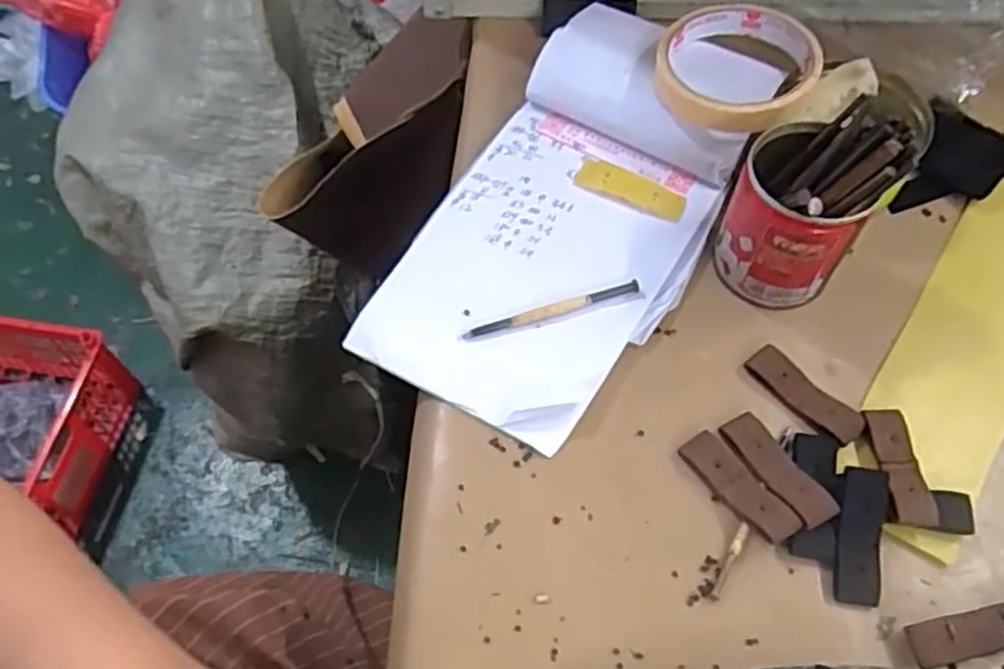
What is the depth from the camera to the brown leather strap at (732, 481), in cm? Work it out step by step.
Opposite edges: (690, 438), (788, 542)
Physical span parallel to the image plane ~ 6.7 cm
Apparent span = sqrt((788 - 690)**2 + (542 - 438)**2) = 143 px
Focal length ~ 750 px
Depth = focal length * physical span / apparent span = 750 * 6.7 / 143 = 35.1 cm
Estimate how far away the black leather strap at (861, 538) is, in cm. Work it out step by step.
Opposite edges: (864, 468), (854, 606)
Physical span parallel to the image plane ~ 6.3 cm
Apparent span = sqrt((864 - 854)**2 + (606 - 468)**2) = 138 px
Depth = focal length * physical span / apparent span = 750 * 6.3 / 138 = 34.2 cm
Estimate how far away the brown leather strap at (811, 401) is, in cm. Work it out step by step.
Opposite edges: (752, 354), (860, 438)
Physical span parallel to the image plane ~ 6.8 cm
Apparent span = sqrt((860 - 752)**2 + (438 - 354)**2) = 137 px
Depth = focal length * physical span / apparent span = 750 * 6.8 / 137 = 37.2 cm
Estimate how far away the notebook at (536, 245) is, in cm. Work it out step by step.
Opposite edges: (662, 27), (416, 389)
Physical span parallel to the image plane ~ 23.9 cm
Apparent span = sqrt((662 - 416)**2 + (389 - 27)**2) = 438 px
Depth = focal length * physical span / apparent span = 750 * 23.9 / 438 = 40.9 cm
